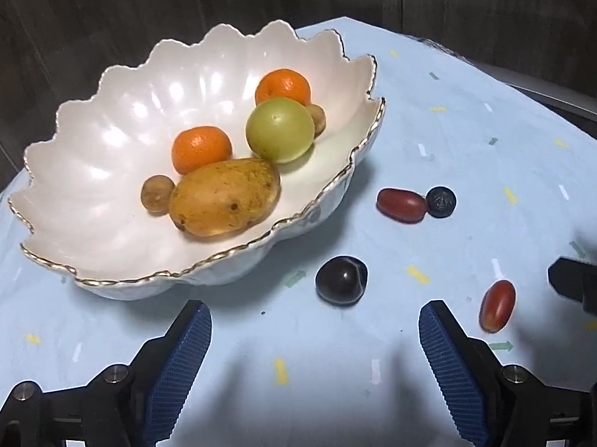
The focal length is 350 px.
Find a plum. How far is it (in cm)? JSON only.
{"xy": [342, 280], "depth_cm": 17.6}
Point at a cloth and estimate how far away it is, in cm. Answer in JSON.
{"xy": [489, 147], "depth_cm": 25.3}
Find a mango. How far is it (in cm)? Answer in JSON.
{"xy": [224, 198], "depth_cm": 19.9}
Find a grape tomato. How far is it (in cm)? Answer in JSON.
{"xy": [497, 306], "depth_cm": 16.3}
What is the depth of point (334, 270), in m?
0.178
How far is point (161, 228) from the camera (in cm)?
22.8
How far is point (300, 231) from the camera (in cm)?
17.6
